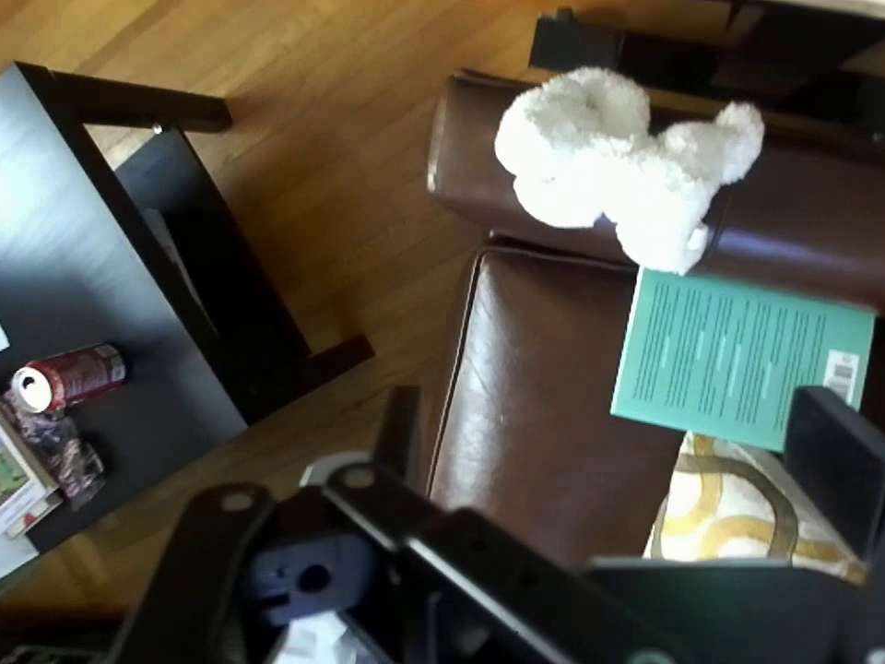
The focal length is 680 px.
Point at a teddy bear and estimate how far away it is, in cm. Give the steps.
Pixel: (597, 166)
Edge pixels: (495, 137), (718, 191)
Apparent span = √((718 − 495)² + (191 − 137)²) = 229 px
Actual span ≈ 16.5 cm
Depth = focal length × actual span ÷ apparent span = 680 × 16.5 ÷ 229 = 49.0 cm
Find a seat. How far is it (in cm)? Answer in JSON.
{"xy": [551, 368], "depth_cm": 77.3}
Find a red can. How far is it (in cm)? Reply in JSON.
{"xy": [80, 373], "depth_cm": 81.6}
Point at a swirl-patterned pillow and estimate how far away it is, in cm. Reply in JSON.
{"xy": [726, 516], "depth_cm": 64.8}
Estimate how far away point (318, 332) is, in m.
1.36
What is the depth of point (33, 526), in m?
0.96
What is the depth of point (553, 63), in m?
1.05
